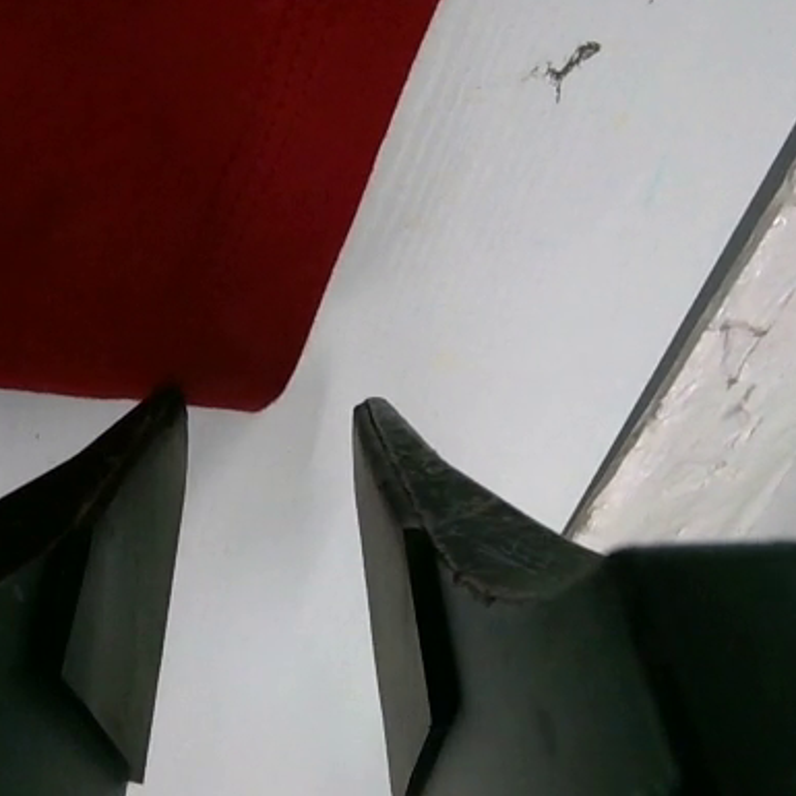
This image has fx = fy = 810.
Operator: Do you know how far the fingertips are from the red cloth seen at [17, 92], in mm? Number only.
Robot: 68
